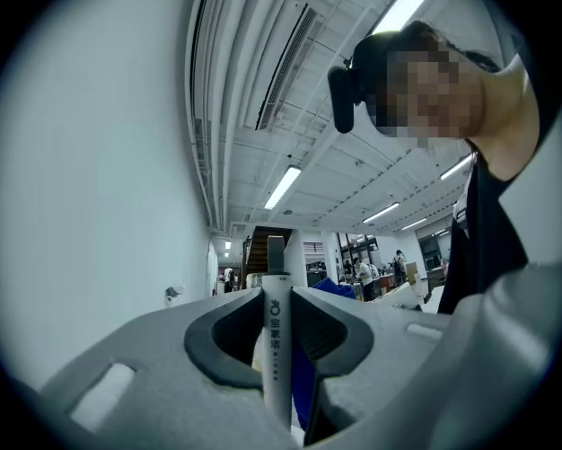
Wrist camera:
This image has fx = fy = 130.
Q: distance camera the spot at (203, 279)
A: 3.17 m
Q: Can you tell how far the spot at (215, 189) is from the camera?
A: 1.98 m
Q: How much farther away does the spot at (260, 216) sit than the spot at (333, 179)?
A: 1.19 m
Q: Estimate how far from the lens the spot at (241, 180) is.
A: 2.37 m
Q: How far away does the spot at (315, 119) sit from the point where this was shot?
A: 1.42 m
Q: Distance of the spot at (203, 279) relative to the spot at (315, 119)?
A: 4.11 m
